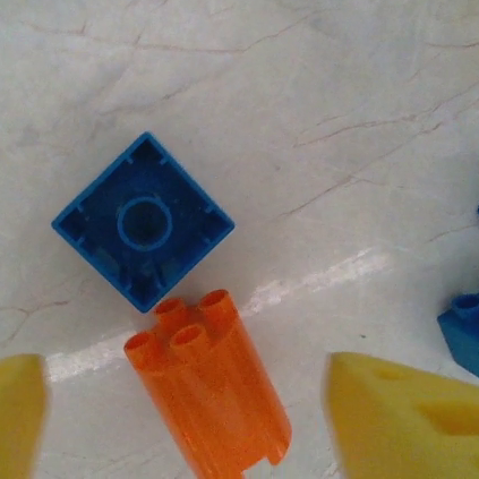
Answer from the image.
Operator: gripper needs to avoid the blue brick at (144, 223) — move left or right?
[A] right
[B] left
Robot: A
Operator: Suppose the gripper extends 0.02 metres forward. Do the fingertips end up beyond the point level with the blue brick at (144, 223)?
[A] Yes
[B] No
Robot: B
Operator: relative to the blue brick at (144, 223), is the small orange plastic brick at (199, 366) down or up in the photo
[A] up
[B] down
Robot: B
